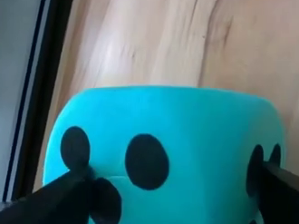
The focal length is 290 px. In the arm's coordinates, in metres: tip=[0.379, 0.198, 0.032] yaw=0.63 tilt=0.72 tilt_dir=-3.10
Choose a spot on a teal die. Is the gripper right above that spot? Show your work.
Teal die: pixel (165, 139)
Going straight down, the gripper lands at: (176, 174)
Error right in the image ≈ 0.012 m, after correcting for the viewing angle (in raw pixels, the point is left of the landing spot)
Error up in the image ≈ 0.013 m
Image right, in the arm's axes = (cos(yaw), sin(yaw)) = (cos(0.63), sin(0.63)) = (0.808, 0.589)
Image up, in the arm's axes = (-sin(yaw), cos(yaw)) = (-0.589, 0.808)
Move = error right × image right + error up × image up = 0.012 × (0.808, 0.589) + 0.013 × (-0.589, 0.808) = (0.002, 0.018) m
Target = tip + move = (0.379, 0.198) + (0.002, 0.018) = (0.381, 0.216) m
Length of the move = √(0.002² + 0.018²) = 0.018 m
Lined up (within 0.02 m)? 0.018 < 0.02, so yes
